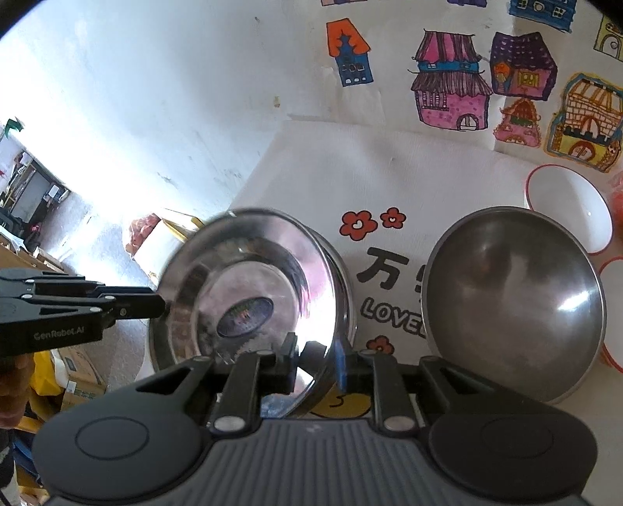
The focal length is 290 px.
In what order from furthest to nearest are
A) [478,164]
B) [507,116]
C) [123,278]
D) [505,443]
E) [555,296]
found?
[123,278], [478,164], [507,116], [555,296], [505,443]

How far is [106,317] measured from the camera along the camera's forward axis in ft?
0.47

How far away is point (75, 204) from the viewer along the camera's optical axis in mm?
2203

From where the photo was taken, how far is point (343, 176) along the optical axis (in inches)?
10.65

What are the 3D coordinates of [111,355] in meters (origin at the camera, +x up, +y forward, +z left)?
(-0.440, 1.171, 1.049)

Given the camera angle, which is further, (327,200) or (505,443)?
(327,200)

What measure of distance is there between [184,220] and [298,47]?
926 mm

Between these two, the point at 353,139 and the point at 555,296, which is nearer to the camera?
the point at 555,296

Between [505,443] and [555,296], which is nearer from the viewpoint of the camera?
[505,443]

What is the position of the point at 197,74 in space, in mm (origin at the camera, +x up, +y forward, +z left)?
(283, 319, 169)

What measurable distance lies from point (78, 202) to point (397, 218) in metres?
3.23

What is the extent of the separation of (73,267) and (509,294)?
8.240 feet

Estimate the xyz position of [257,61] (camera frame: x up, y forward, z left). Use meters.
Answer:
(0.247, 0.270, 0.068)

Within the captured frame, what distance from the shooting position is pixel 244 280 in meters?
0.19

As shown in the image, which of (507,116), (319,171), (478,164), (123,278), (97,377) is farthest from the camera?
(123,278)

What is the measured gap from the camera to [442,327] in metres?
0.14

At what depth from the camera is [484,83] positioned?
0.583 ft

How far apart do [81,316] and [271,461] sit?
145 mm

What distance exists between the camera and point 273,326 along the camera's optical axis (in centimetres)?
17.7

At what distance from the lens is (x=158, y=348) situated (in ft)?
0.59

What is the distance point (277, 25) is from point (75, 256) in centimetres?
240.8

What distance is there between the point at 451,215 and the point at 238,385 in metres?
0.21

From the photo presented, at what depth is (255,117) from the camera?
0.37 meters
